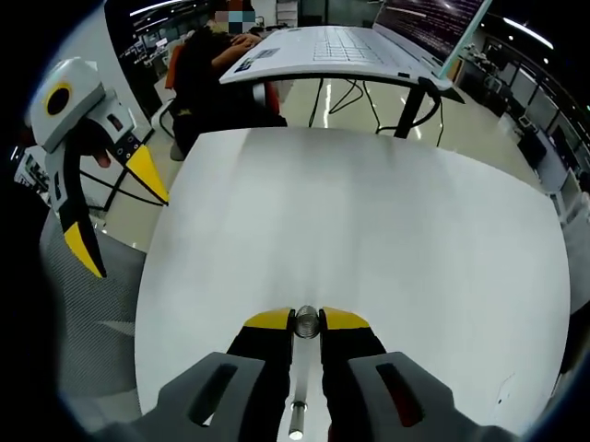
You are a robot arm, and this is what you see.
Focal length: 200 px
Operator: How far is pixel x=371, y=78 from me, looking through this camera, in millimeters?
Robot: Roughly 152 mm from the viewpoint.
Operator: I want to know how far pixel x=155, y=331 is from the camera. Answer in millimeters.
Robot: Estimated at 166 mm.
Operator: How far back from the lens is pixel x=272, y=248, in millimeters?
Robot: Close to 213 mm.
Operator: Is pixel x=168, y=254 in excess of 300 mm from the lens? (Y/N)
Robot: N
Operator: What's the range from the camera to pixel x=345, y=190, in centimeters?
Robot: About 24.5 cm.
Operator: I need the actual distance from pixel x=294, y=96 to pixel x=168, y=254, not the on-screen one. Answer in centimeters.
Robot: Estimated: 207.6 cm.
